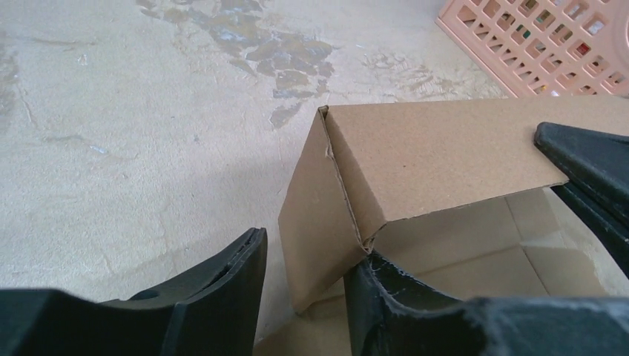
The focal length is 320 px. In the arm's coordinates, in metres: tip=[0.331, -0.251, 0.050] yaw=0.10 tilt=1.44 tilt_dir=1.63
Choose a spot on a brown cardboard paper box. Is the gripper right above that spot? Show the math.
Brown cardboard paper box: pixel (422, 176)
Where the gripper would land: (302, 234)
Offset right in the image ≈ 0.025 m
Offset up in the image ≈ -0.004 m
Image right, in the arm's axes = (cos(yaw), sin(yaw)) = (cos(0.10), sin(0.10)) = (0.995, 0.100)
Image up, in the arm's axes = (-sin(yaw), cos(yaw)) = (-0.100, 0.995)
Move = offset right × image right + offset up × image up = 0.025 × (0.995, 0.100) + (-0.004) × (-0.100, 0.995) = (0.025, -0.001) m
Target = tip + move = (0.331, -0.251) + (0.025, -0.001) = (0.356, -0.252) m
Distance to move = √(0.025² + (-0.001)²) = 0.025 m
Lined up (within 0.02 m)? 0.025 ≥ 0.02, so no
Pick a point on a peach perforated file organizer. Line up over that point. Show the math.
Peach perforated file organizer: pixel (549, 44)
Where the gripper would land: (302, 234)
Offset right in the image ≈ 0.226 m
Offset up in the image ≈ 0.210 m
Image right, in the arm's axes = (cos(yaw), sin(yaw)) = (cos(0.10), sin(0.10)) = (0.995, 0.100)
Image up, in the arm's axes = (-sin(yaw), cos(yaw)) = (-0.100, 0.995)
Move = offset right × image right + offset up × image up = 0.226 × (0.995, 0.100) + 0.210 × (-0.100, 0.995) = (0.204, 0.232) m
Target = tip + move = (0.331, -0.251) + (0.204, 0.232) = (0.535, -0.019) m
Distance to move = √(0.204² + 0.232²) = 0.309 m
Already lined up (within 0.02 m)? 0.309 ≥ 0.02, so no
